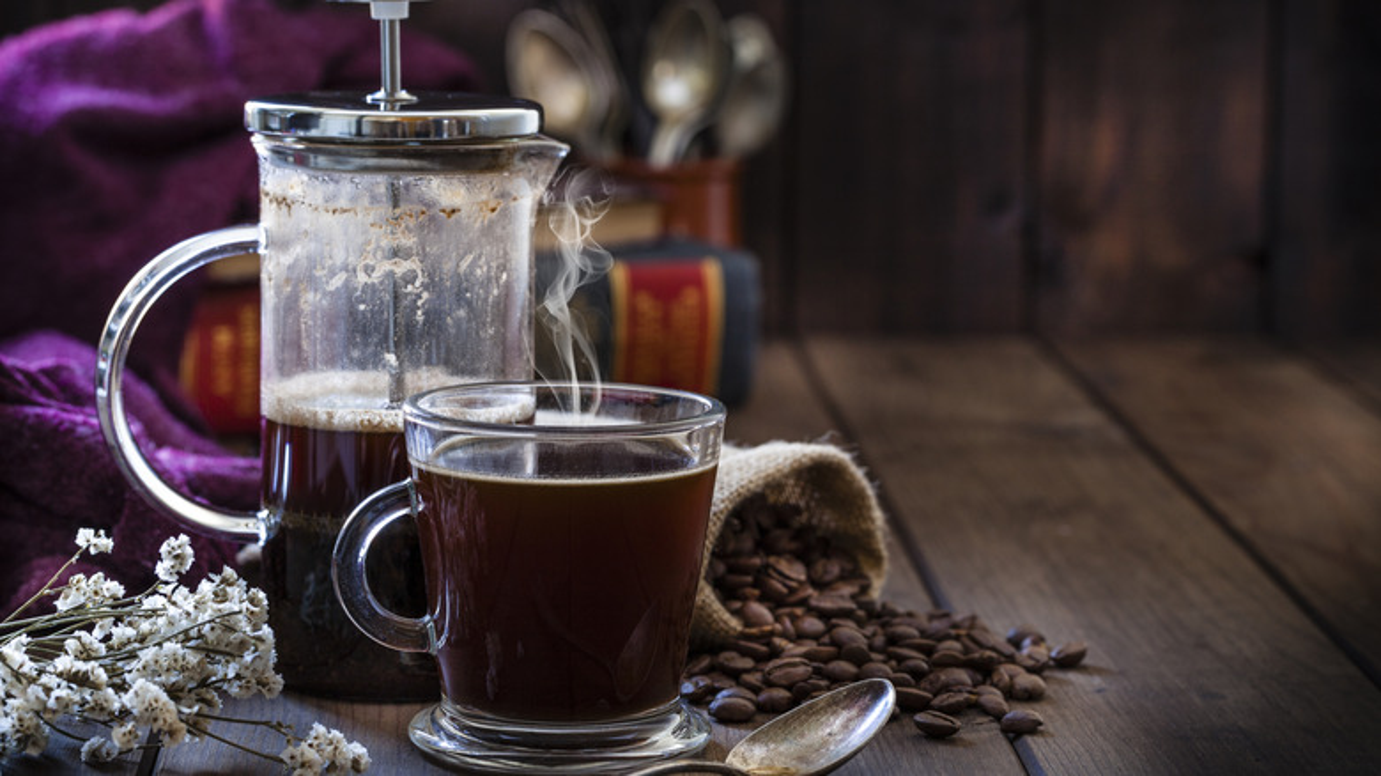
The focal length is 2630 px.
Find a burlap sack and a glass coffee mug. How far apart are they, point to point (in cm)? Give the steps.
Burlap sack: at (817, 504), depth ≈ 80.8 cm
Glass coffee mug: at (549, 571), depth ≈ 65.7 cm
Difference across the image ≈ 7.5 cm
Depth difference = 80.8 − 65.7 = 15.1 cm
Distance = √(difference across the image² + depth difference²) = √(7.5² + 15.1²) = 16.9 cm
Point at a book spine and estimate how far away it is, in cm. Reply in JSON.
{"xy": [617, 316], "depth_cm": 110.7}
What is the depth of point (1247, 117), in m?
1.34
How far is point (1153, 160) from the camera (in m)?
1.35
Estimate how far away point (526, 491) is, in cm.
65.2
